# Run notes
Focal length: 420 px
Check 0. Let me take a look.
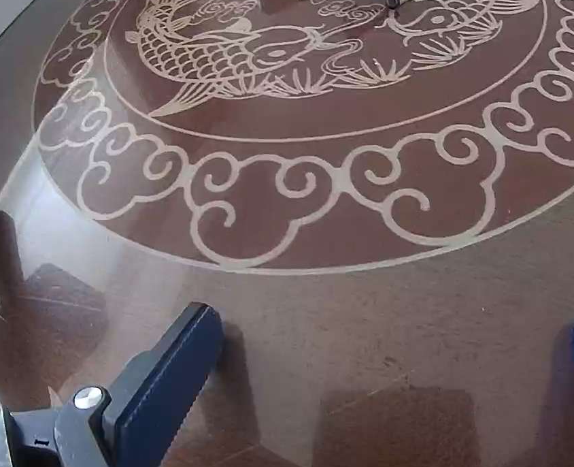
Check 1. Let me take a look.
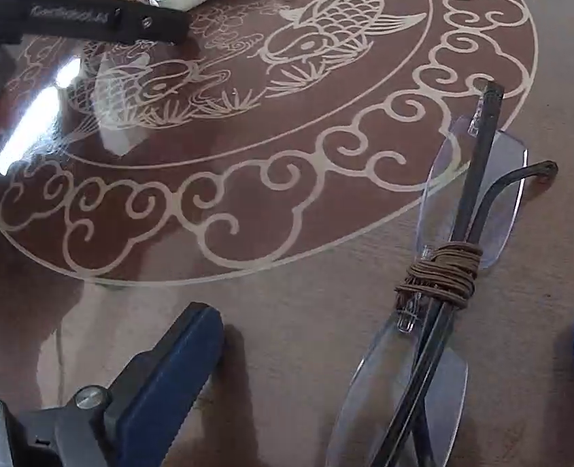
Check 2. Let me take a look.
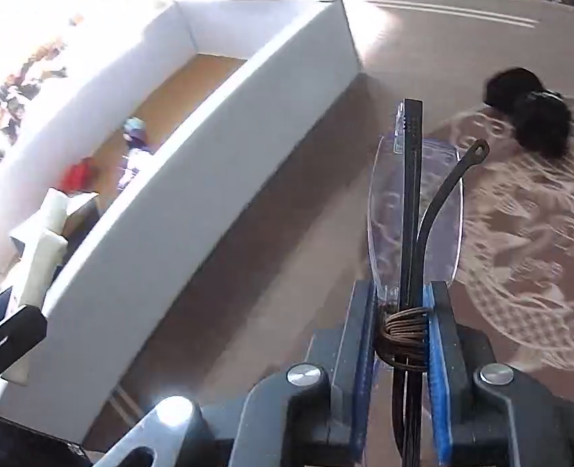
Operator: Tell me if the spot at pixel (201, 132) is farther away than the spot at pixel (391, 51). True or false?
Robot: false
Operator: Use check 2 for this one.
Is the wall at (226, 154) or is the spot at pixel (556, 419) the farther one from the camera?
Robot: the wall at (226, 154)
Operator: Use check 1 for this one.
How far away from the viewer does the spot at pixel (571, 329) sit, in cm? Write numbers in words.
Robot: ten centimetres
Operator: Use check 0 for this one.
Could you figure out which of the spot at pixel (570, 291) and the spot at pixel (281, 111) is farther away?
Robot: the spot at pixel (281, 111)
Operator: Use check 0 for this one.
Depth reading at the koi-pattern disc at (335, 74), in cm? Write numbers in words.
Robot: sixteen centimetres
